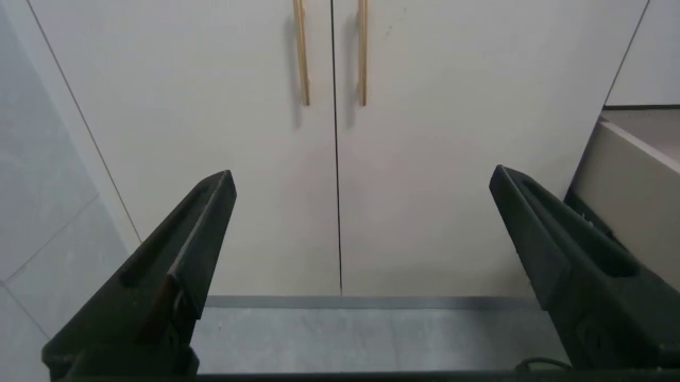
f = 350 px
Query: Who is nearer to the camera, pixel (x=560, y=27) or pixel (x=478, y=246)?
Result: pixel (x=560, y=27)
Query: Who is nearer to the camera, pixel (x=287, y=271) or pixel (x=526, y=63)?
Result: pixel (x=526, y=63)
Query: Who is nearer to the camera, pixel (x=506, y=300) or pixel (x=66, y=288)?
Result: pixel (x=66, y=288)
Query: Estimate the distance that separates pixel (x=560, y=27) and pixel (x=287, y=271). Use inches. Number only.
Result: 23.9
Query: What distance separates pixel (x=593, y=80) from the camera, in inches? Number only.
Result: 19.1
